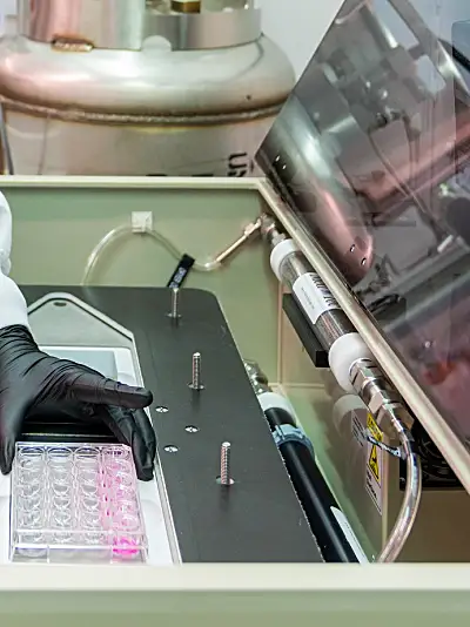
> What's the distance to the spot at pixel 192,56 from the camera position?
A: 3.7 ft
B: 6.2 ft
B
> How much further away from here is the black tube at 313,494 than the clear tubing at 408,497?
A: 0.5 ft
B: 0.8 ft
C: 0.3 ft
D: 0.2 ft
B
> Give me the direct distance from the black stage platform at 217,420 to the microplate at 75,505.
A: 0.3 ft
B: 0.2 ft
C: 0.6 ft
C
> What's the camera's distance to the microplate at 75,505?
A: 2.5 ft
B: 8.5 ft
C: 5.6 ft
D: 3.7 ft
D
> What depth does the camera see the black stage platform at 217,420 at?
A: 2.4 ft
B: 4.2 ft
B
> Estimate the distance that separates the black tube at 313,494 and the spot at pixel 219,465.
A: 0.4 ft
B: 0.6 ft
B
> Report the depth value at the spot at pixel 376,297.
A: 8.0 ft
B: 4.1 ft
B
